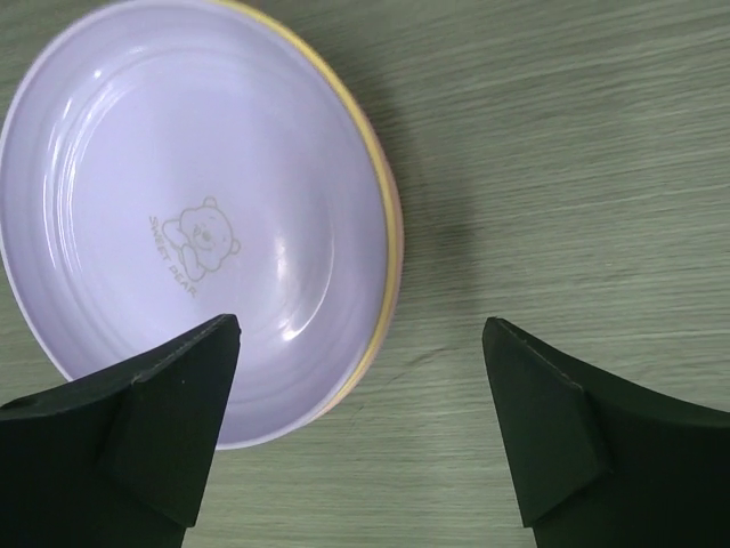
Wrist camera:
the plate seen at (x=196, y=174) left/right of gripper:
left
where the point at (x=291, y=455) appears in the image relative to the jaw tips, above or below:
below
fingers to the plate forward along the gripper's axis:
99 millimeters
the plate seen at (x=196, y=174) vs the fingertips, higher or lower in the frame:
higher
